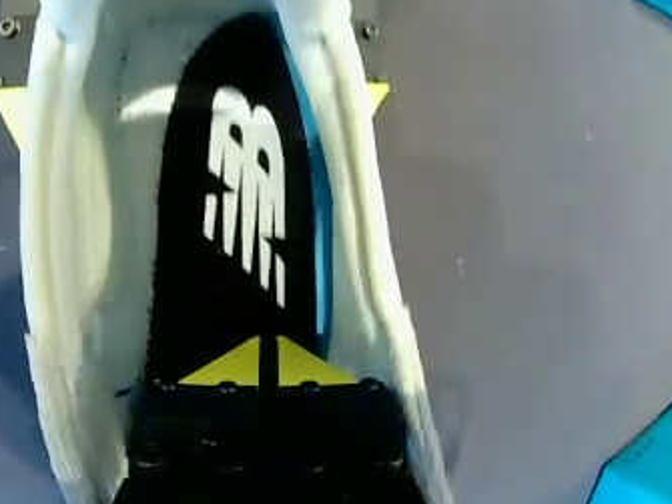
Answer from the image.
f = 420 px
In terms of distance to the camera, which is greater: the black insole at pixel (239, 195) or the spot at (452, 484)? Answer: the spot at (452, 484)
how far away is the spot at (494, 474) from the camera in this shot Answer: 24.3cm
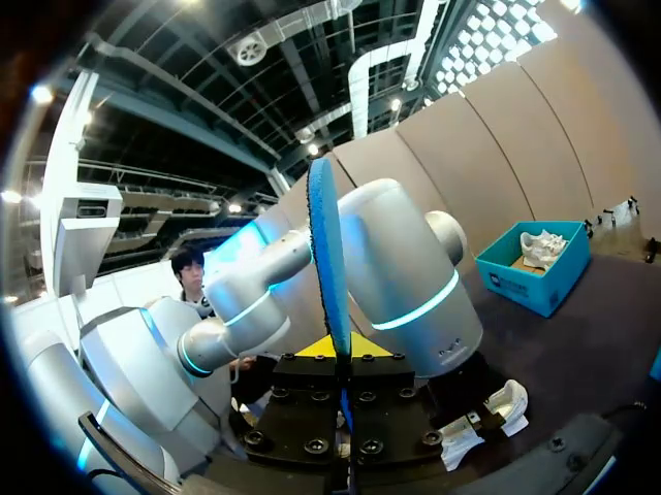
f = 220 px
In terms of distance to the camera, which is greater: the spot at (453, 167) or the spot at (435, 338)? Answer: the spot at (453, 167)
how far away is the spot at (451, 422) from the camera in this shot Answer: 17.1cm
